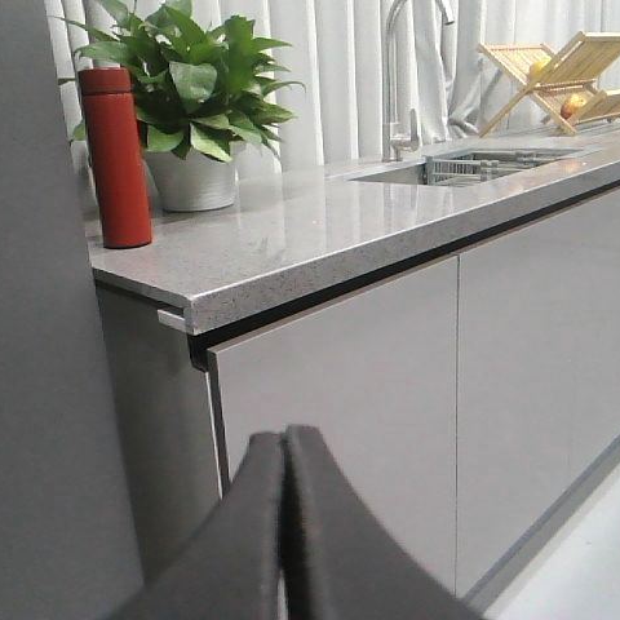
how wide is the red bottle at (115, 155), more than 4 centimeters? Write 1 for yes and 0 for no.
1
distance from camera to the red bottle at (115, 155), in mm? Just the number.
818
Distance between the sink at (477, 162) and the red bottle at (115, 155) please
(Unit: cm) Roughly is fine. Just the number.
99
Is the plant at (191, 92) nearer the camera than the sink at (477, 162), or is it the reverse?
plant
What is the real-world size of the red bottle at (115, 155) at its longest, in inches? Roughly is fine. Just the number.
9
